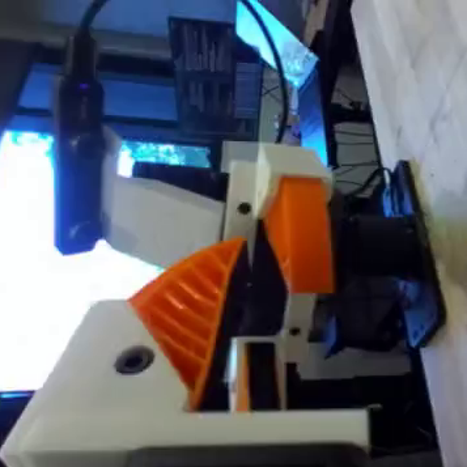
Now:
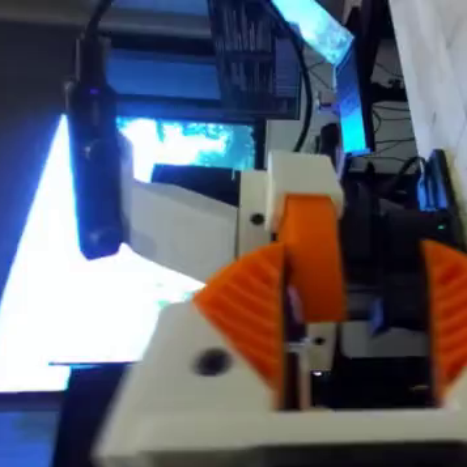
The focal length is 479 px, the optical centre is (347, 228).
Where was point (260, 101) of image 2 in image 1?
[219, 122]
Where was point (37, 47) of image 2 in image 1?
out of view
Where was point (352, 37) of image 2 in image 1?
[316, 59]
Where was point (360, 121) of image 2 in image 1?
[322, 139]
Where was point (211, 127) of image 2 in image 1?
[164, 149]
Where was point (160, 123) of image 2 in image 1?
hidden
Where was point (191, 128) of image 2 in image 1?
[145, 148]
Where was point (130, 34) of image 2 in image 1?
hidden
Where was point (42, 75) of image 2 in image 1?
out of view
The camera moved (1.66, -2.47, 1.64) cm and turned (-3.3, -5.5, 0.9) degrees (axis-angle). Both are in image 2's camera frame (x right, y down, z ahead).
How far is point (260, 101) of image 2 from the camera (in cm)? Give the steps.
Same point in image 1: (219, 122)
Lens distortion: small
With the camera's turn undone = (219, 122) rotated by (3.3, 5.5, -0.9) degrees = (264, 97)
Disparity in x = 264 − 260 = 4 px, too small to triangulate
Depth ≈ 233.0 cm
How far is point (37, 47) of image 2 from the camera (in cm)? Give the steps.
Same point in image 1: out of view, so can't triangulate
Depth ≈ 362.2 cm
